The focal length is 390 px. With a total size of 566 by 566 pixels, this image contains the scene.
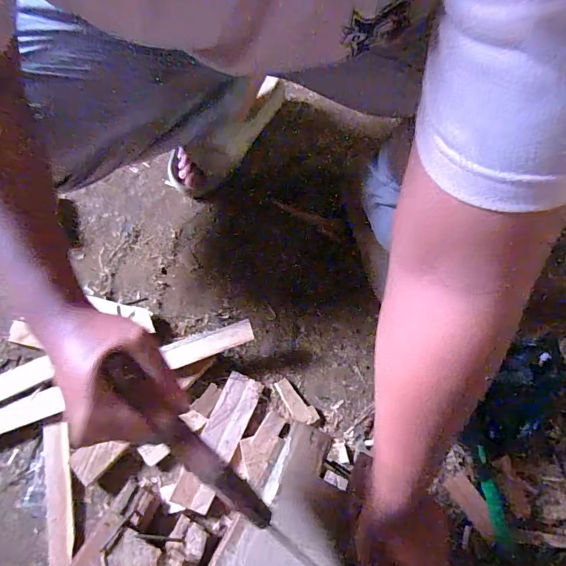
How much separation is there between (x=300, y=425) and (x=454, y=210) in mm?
322

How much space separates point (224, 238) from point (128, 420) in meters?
0.448

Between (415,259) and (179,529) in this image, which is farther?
(179,529)

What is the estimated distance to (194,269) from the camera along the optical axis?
66.6 cm

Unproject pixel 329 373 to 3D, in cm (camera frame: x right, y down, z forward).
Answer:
(7.2, 14.3, 61.5)

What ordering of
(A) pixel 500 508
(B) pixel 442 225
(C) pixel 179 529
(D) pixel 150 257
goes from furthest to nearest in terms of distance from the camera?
1. (D) pixel 150 257
2. (A) pixel 500 508
3. (C) pixel 179 529
4. (B) pixel 442 225

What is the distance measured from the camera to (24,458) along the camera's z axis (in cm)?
53.9

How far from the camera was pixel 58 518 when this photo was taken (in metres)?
0.514

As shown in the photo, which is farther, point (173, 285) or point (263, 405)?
point (173, 285)

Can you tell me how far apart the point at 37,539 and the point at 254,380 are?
14.54 inches

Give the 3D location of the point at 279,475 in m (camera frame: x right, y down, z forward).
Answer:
(-0.005, 0.222, 0.440)

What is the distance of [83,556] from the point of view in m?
0.455

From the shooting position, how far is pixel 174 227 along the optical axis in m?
0.694

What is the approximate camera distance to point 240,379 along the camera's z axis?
589 mm

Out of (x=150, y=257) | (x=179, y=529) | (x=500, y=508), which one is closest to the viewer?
(x=179, y=529)

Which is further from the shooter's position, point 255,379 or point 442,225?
point 255,379

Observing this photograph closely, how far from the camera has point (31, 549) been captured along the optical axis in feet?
1.651

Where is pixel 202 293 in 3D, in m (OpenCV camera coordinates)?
(-0.137, 0.018, 0.648)

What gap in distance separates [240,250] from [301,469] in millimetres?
366

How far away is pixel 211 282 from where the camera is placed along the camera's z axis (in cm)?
65.6

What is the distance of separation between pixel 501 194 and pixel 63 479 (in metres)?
0.626

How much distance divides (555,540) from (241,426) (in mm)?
454

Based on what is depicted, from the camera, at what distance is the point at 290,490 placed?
0.427m
